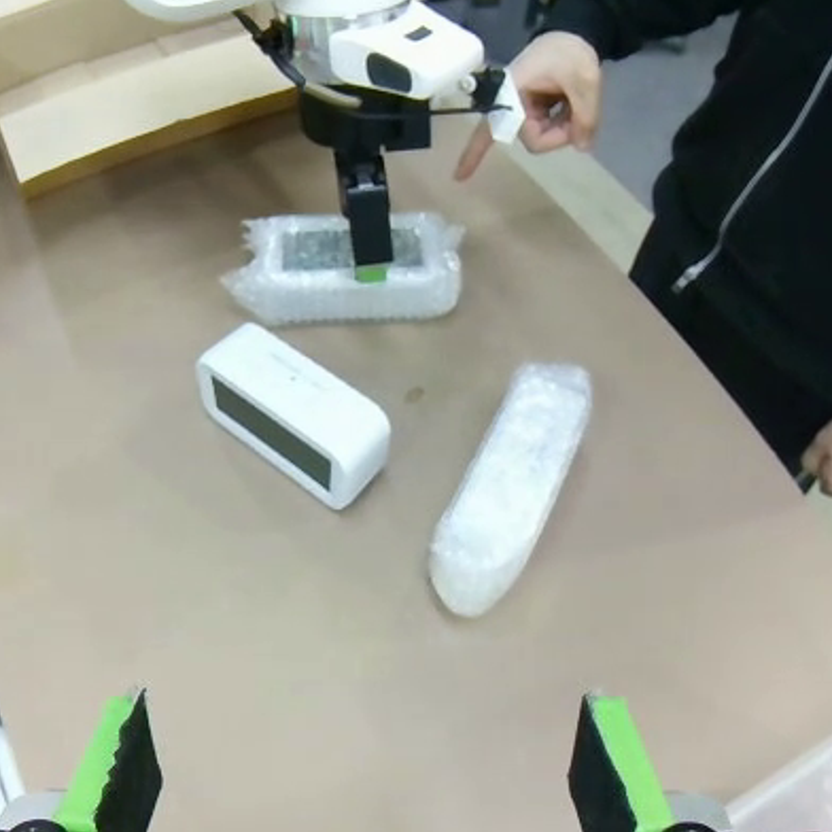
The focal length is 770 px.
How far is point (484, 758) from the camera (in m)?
0.44
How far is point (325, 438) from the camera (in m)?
0.47
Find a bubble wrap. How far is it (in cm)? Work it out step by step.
Pixel: (495, 518)
Edge pixels: (469, 466), (551, 507)
Size in the image = √((551 - 469)² + (507 - 466)²) = 92 px
Actual size ≈ 5.4 cm
Depth = focal length · actual size / size in the image = 770 · 5.4 / 92 = 45.2 cm
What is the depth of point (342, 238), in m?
0.59
